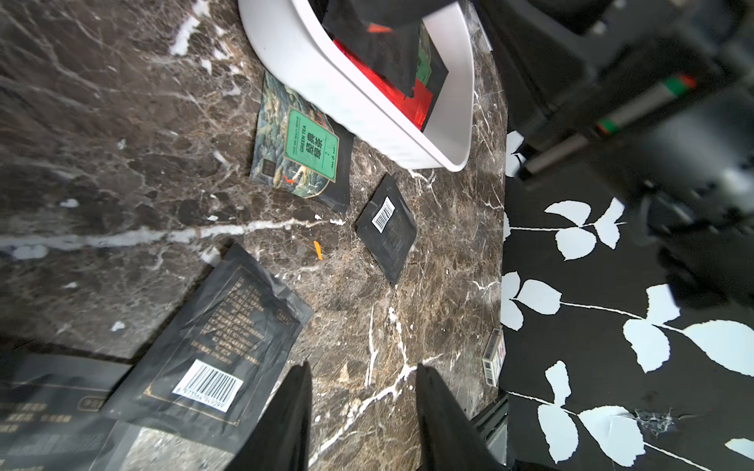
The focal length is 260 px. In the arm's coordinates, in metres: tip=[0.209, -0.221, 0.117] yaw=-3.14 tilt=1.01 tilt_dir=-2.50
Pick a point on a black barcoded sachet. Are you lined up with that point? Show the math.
Black barcoded sachet: pixel (212, 347)
Going straight down, the gripper lands at: (237, 326)
Offset right in the image ≈ -0.014 m
Offset up in the image ≈ -0.008 m
Image right, in the arm's axes = (cos(yaw), sin(yaw)) = (cos(-3.14), sin(-3.14)) = (-1.000, -0.002)
Image up, in the arm's axes = (-sin(yaw), cos(yaw)) = (0.002, -1.000)
Move = offset right × image right + offset up × image up = -0.014 × (-1.000, -0.002) + (-0.008) × (0.002, -1.000) = (0.014, 0.008) m
Target = tip + move = (0.209, -0.221) + (0.014, 0.008) = (0.223, -0.213) m
Distance to move = √(0.014² + 0.008²) = 0.016 m
Lined up (within 0.02 m)? 0.016 < 0.02, so yes
